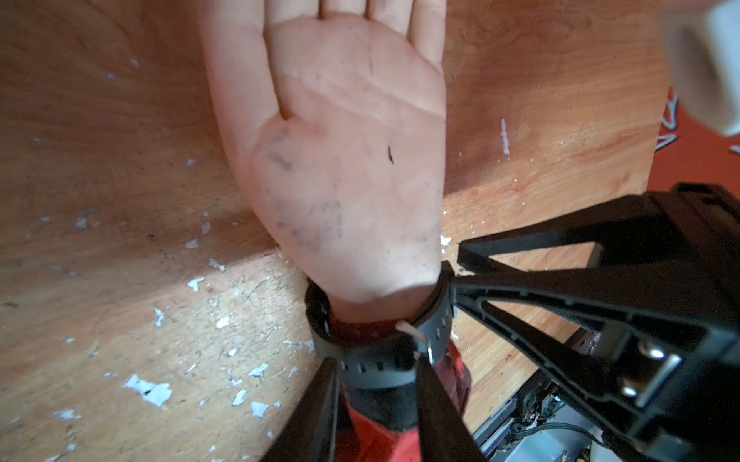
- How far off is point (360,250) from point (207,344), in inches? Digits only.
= 4
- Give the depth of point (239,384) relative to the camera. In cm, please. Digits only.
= 13
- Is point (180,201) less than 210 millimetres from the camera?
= yep
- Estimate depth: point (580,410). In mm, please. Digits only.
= 130
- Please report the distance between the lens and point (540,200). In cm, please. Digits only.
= 25
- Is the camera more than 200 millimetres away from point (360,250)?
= nope
